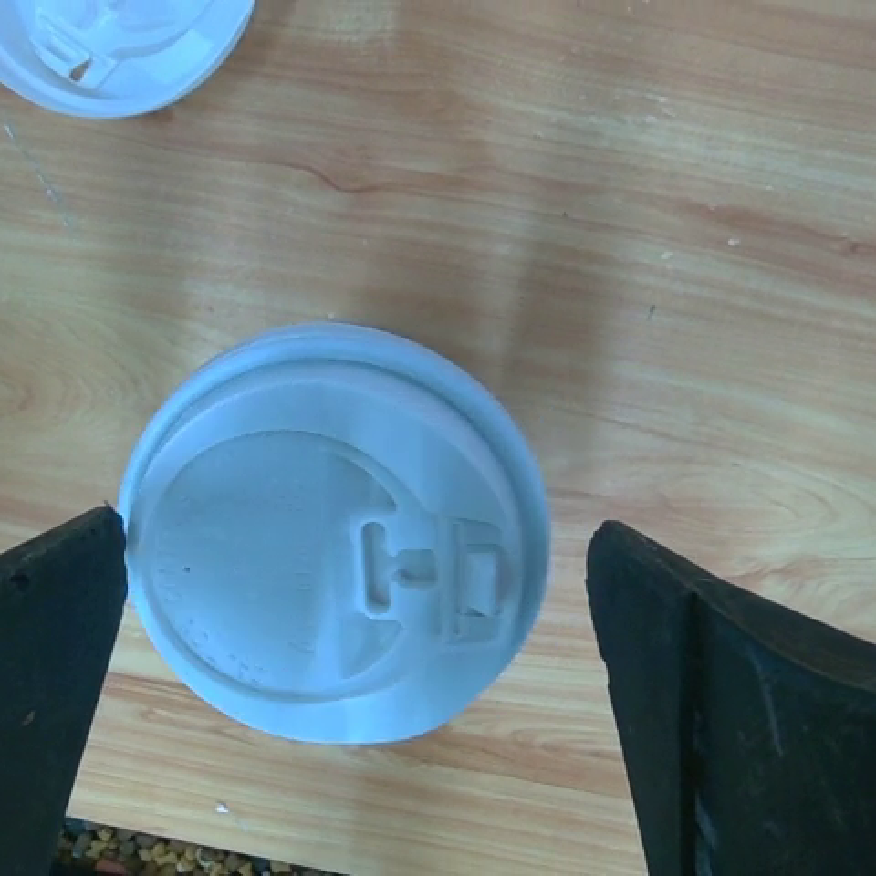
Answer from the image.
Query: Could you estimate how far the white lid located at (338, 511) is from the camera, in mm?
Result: about 131 mm
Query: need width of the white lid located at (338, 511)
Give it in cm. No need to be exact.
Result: about 8 cm
